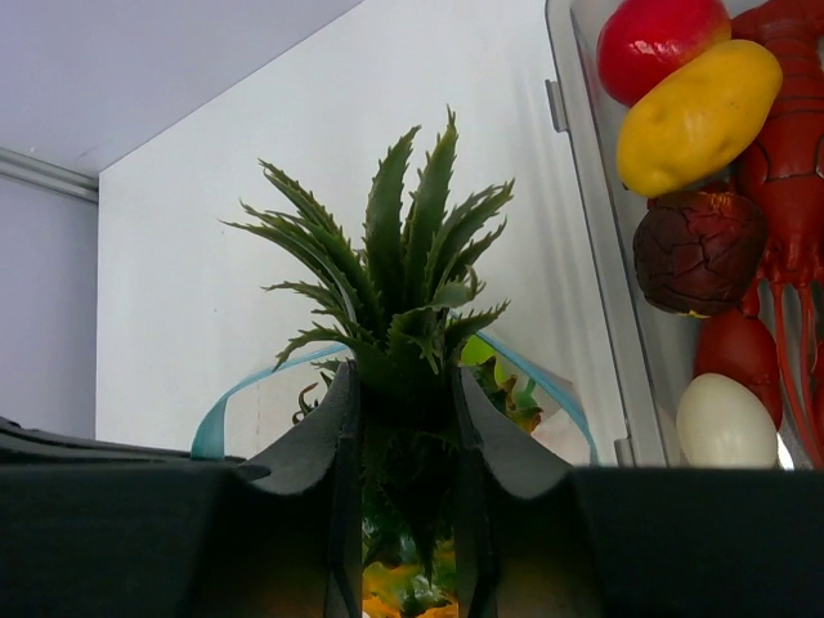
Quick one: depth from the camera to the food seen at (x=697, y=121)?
0.259m

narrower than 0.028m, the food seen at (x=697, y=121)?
No

